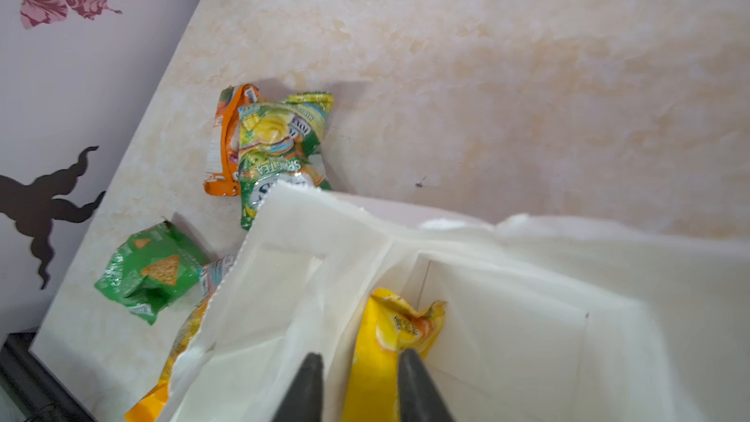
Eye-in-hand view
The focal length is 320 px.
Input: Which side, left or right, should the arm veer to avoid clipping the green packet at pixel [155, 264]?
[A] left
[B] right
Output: B
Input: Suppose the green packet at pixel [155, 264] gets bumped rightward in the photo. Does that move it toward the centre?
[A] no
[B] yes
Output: B
